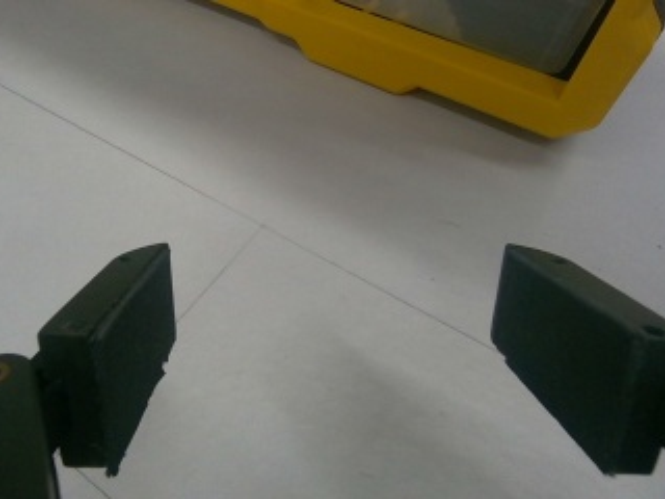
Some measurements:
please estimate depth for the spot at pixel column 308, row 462 121 mm
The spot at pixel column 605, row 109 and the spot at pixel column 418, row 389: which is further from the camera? the spot at pixel column 605, row 109
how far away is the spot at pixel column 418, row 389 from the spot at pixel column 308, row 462 38 mm
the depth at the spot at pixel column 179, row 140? 186 mm
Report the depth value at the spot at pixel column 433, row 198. 180 mm
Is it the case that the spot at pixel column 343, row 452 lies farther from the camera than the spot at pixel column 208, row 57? no
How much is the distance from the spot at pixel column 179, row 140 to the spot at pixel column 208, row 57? 62 mm
